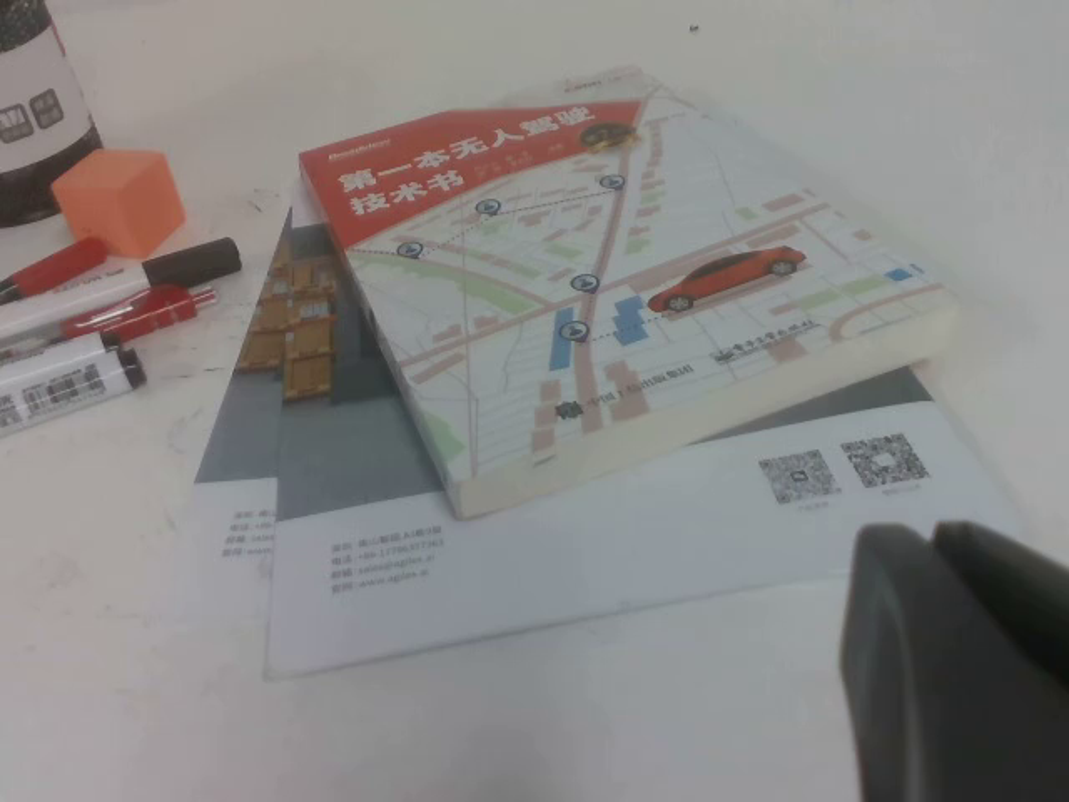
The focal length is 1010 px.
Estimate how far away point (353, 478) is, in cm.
32.4
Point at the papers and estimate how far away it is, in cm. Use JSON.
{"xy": [617, 535], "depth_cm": 29.5}
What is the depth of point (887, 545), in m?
0.106
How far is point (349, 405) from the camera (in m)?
0.351
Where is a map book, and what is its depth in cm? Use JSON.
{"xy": [617, 286], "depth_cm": 35.5}
